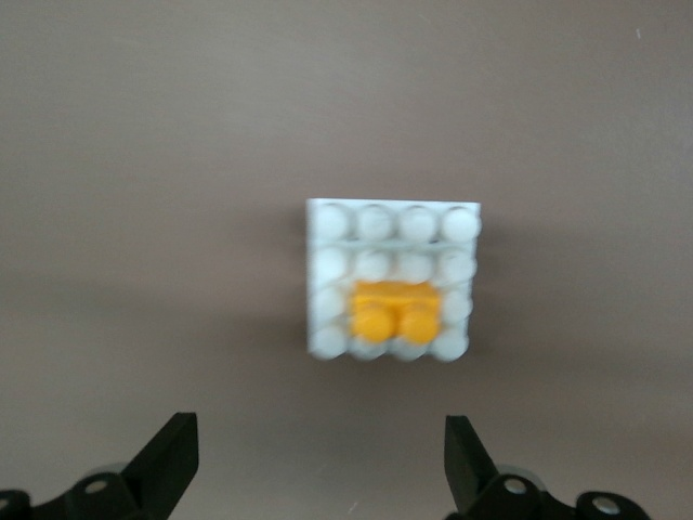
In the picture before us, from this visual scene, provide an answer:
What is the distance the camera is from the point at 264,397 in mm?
371

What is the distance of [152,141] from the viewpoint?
310 mm

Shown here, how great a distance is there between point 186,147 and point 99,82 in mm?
74

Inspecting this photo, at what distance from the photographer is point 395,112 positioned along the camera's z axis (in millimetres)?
305

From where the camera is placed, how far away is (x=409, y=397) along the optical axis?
0.371 m

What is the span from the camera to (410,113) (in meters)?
0.305

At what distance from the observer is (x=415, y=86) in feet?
0.983

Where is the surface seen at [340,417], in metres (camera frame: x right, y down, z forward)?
(-0.008, 0.137, 0.377)

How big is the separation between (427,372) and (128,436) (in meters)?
0.279

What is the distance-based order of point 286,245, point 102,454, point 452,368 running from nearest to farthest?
point 286,245 < point 452,368 < point 102,454

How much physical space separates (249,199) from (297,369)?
15.0cm

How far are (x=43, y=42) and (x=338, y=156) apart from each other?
0.220m

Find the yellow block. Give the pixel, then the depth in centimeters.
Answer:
[395,307], 30.0 centimeters

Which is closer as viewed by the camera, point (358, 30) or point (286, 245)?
point (358, 30)

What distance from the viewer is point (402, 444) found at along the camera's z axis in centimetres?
38.5

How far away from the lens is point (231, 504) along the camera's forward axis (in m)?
0.404

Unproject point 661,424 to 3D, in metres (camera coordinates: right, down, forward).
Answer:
(0.283, 0.145, 0.378)

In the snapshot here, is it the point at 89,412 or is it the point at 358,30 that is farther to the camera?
the point at 89,412
